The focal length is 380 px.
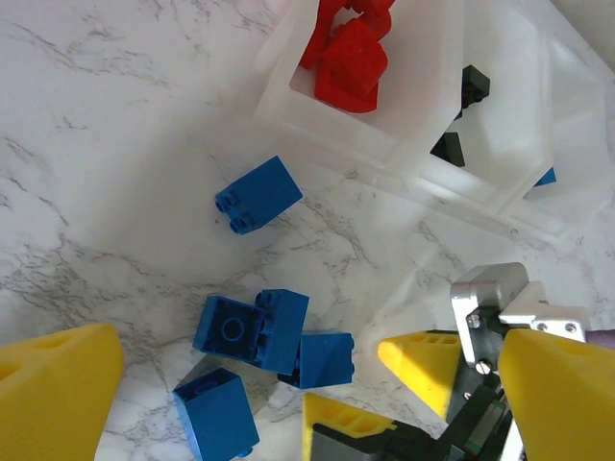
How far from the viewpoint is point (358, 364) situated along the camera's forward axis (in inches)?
11.18

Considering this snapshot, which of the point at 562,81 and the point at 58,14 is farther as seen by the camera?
the point at 562,81

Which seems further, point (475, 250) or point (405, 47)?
point (475, 250)

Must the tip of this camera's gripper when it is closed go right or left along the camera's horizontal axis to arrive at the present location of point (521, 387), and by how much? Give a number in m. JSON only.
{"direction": "right", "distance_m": 0.049}

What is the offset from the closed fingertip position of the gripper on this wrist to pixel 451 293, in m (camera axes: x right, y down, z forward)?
(0.064, -0.001, 0.073)

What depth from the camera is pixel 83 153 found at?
8.32 inches

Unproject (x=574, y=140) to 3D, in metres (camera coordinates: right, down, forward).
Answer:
(0.295, -0.097, 0.410)

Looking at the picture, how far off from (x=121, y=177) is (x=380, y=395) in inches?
9.44

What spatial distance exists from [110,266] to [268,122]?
128 mm

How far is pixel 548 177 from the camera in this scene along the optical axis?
1.338 feet

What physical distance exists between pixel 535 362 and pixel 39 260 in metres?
0.22

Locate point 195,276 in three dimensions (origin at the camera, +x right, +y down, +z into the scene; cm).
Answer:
(-6.9, 2.9, 23.3)

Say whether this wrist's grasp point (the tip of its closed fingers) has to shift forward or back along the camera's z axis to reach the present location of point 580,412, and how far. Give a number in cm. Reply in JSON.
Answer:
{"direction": "back", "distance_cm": 2.7}

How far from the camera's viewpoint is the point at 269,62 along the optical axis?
0.879 ft

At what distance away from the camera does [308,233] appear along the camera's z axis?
0.917 ft

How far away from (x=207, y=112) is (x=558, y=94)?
396 mm

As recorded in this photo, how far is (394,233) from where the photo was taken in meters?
0.32

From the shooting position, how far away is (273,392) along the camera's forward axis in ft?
0.81

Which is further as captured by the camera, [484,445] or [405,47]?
[405,47]

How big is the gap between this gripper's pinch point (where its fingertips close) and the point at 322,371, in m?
0.15

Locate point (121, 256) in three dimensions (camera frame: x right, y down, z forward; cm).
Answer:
(-10.5, 1.6, 21.3)

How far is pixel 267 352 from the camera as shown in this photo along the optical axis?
8.51 inches

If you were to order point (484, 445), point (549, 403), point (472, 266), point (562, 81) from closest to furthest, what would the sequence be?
point (549, 403), point (484, 445), point (472, 266), point (562, 81)

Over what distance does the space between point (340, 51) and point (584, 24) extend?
574 mm

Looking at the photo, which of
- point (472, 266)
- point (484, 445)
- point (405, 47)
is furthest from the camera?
point (472, 266)

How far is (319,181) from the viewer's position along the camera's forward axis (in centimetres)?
29.1

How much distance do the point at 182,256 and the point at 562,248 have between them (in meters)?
0.46
